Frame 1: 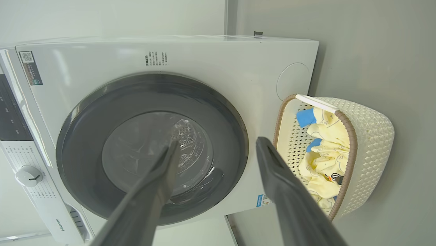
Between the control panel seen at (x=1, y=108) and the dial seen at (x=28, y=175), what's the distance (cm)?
approximately 16 centimeters

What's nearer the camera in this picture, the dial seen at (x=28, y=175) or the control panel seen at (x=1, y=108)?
the control panel

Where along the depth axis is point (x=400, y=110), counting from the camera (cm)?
approximately 36 centimeters

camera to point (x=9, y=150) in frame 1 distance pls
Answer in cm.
approximately 41 centimeters

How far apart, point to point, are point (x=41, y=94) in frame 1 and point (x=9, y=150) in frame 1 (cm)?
approximately 17 centimeters

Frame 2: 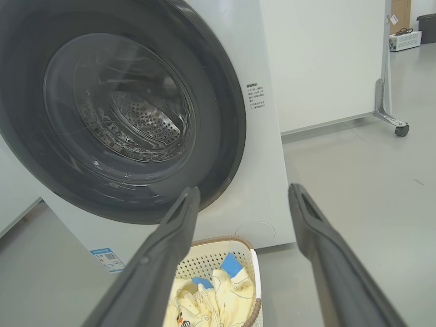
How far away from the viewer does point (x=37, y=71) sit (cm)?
approximately 41 centimeters

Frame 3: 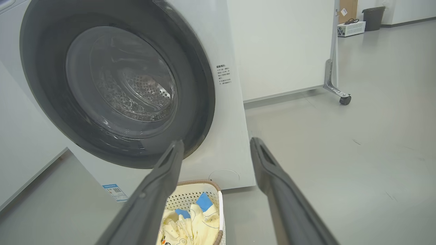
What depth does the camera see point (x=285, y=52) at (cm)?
approximately 96 centimeters

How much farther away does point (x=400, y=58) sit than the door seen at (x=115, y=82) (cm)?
approximately 84 centimeters

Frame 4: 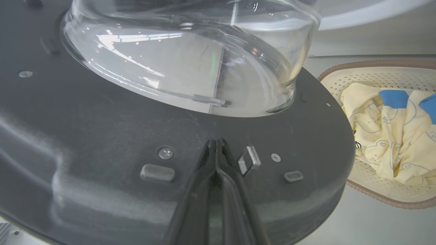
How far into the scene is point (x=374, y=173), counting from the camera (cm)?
approximately 34 centimeters

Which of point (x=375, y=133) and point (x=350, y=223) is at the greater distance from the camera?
point (x=350, y=223)

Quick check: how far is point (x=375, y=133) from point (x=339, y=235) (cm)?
approximately 29 centimeters

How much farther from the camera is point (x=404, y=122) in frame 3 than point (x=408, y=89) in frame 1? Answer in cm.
38 centimeters

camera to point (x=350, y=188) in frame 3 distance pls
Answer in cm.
approximately 54 centimeters

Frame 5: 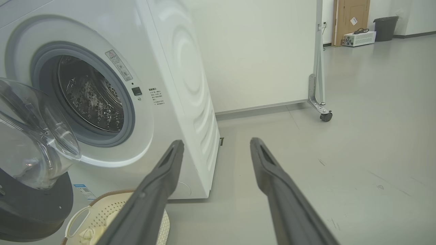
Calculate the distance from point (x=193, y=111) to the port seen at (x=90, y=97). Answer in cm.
approximately 35 centimeters

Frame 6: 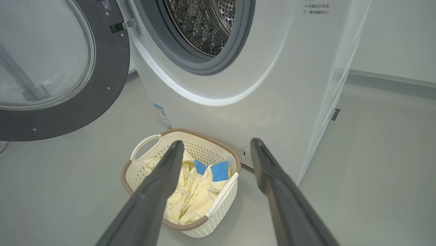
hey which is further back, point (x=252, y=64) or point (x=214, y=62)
point (x=214, y=62)

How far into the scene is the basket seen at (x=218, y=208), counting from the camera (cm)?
approximately 32 centimeters

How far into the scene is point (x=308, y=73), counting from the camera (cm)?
approximately 24 centimeters

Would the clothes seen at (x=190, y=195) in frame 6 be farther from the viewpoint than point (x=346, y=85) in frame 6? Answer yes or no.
no

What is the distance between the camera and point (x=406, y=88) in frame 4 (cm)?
approximately 30 centimeters

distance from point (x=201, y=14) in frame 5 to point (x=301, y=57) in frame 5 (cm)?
approximately 59 centimeters

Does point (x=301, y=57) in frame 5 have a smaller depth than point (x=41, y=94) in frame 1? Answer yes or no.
no

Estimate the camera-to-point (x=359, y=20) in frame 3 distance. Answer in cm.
approximately 249 centimeters

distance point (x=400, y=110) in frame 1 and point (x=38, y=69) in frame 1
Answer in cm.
approximately 70 centimeters

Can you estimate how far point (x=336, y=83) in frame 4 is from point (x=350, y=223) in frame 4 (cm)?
approximately 36 centimeters

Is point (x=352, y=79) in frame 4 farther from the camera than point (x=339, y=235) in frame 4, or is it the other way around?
point (x=339, y=235) in frame 4

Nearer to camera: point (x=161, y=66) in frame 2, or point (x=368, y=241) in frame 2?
point (x=161, y=66) in frame 2

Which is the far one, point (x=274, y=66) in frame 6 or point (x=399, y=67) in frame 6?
point (x=399, y=67) in frame 6

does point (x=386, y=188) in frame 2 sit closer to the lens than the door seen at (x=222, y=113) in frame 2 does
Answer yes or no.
no

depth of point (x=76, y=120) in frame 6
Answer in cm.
approximately 44 centimeters

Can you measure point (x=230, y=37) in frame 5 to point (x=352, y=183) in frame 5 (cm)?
approximately 85 centimeters

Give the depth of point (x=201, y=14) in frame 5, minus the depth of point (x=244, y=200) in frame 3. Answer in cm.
27 centimeters

